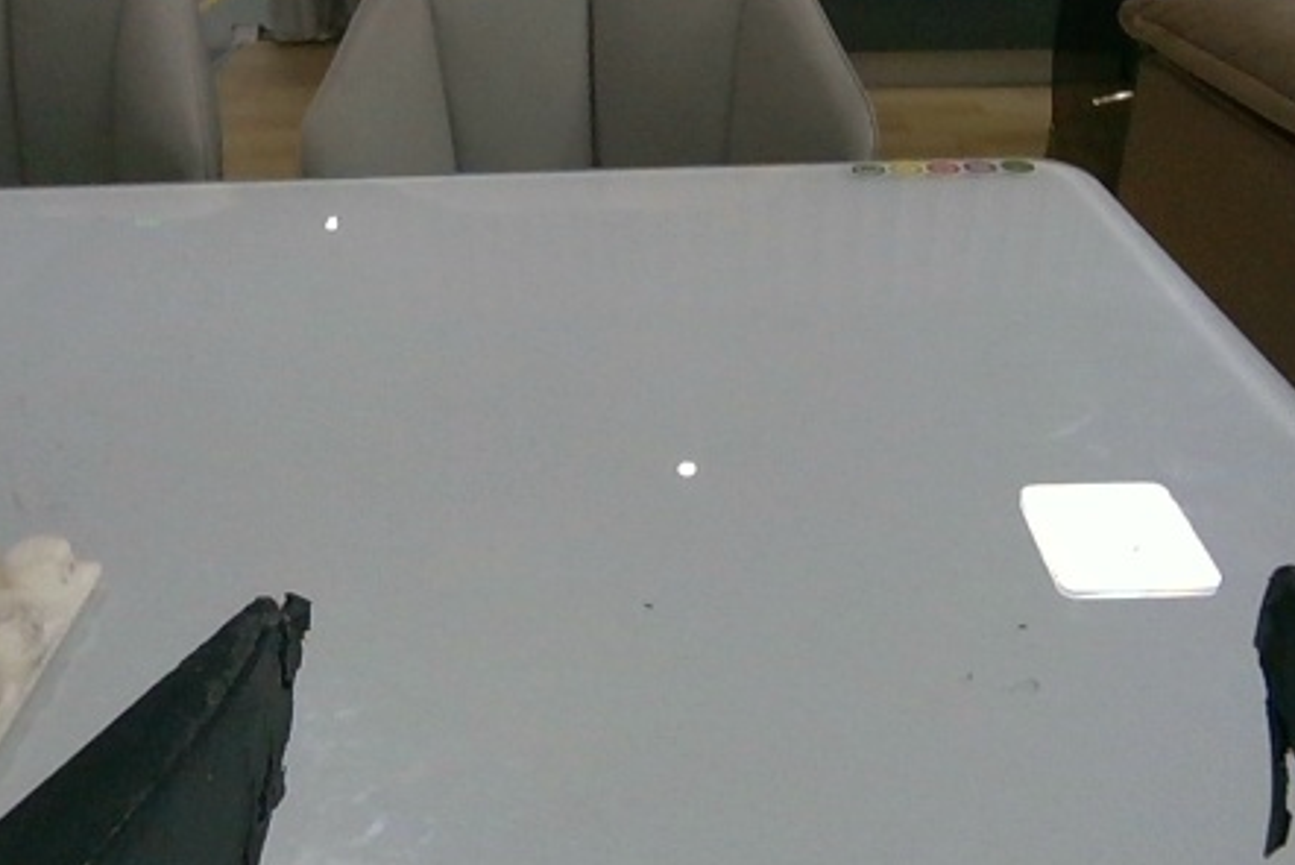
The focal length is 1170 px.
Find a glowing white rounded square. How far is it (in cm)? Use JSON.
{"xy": [1114, 538], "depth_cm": 51.9}
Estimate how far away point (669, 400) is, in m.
0.628
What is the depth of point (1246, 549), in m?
0.512
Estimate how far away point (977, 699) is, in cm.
43.9
